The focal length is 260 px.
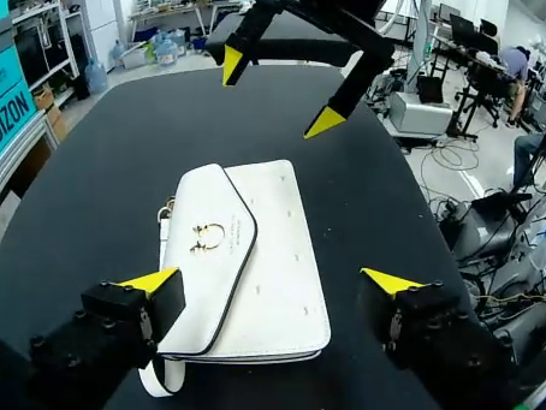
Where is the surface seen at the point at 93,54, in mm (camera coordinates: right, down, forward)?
(-2560, -2068, 2452)

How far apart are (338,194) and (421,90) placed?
1753mm

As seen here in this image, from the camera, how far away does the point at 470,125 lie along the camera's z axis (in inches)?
77.37

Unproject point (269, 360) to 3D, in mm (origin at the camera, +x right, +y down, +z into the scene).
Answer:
(-2, 113, 160)

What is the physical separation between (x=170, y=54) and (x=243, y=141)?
3.524m

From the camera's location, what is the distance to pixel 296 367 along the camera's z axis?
0.190m

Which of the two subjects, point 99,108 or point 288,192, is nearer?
point 288,192

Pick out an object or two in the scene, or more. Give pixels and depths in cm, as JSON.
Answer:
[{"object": "small gold clasp", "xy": [206, 237], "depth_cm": 21.2}, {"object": "bag", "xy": [259, 259], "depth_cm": 20.0}, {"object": "table", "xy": [114, 189], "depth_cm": 33.1}]

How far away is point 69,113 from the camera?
2272 millimetres

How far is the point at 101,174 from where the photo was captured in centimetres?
35.2

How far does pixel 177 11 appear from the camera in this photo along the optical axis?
3062 mm

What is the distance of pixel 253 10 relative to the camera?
0.176m

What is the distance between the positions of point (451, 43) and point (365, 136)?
104.62 inches

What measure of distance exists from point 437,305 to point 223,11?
15.002 ft

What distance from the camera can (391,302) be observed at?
78 millimetres

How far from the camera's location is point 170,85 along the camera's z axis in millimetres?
583

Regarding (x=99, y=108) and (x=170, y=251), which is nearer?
(x=170, y=251)

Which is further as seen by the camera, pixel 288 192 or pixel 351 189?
pixel 351 189
